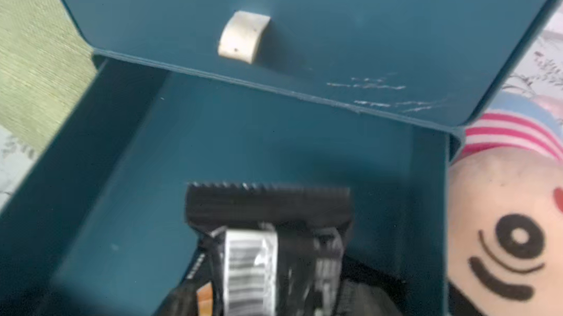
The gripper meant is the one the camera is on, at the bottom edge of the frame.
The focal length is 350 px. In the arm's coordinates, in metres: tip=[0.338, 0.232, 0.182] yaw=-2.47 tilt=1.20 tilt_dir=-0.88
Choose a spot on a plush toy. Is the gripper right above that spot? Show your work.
Plush toy: at (550, 280)
Spot straight below the gripper: (277, 310)
Gap right in the picture ~ 0.136 m
Gap up in the picture ~ 0.035 m
Picture right, in the arm's axes = (cos(yaw), sin(yaw)) = (cos(-2.47), sin(-2.47)) = (-0.783, -0.622)
Picture up, in the arm's axes = (-sin(yaw), cos(yaw)) = (0.622, -0.783)
Move = gap right * picture right + gap up * picture up = 0.136 * (-0.783, -0.622) + 0.035 * (0.622, -0.783) = (-0.085, -0.112) m
New position = tip + move = (0.338, 0.232) + (-0.085, -0.112) = (0.253, 0.120) m
Distance to move = sqrt((-0.085)**2 + (-0.112)**2) = 0.141 m
Lined up (within 0.02 m)? 0.141 >= 0.02, so no
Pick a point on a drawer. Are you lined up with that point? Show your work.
Drawer: at (75, 265)
Spot straight below the gripper: (277, 310)
Gap right in the picture ~ -0.113 m
Gap up in the picture ~ 0.043 m
Picture right, in the arm's axes = (cos(yaw), sin(yaw)) = (cos(-2.47), sin(-2.47)) = (-0.783, -0.622)
Picture up, in the arm's axes = (-sin(yaw), cos(yaw)) = (0.622, -0.783)
Move = gap right * picture right + gap up * picture up = -0.113 * (-0.783, -0.622) + 0.043 * (0.622, -0.783) = (0.115, 0.037) m
New position = tip + move = (0.338, 0.232) + (0.115, 0.037) = (0.453, 0.269) m
Distance to move = sqrt(0.115**2 + 0.037**2) = 0.121 m
Lined up (within 0.02 m)? 0.121 >= 0.02, so no
